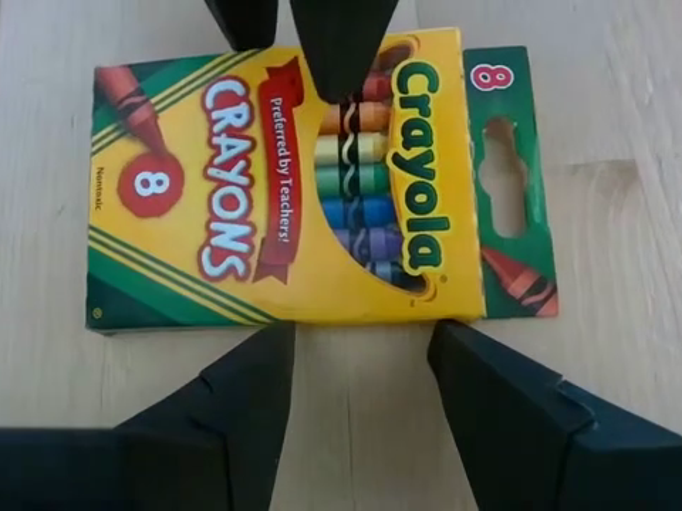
Estimate how far from the lens the yellow crayon box is. Roughly is fine.
4 in

is the yellow crayon box thinner than 8.1 in across
yes

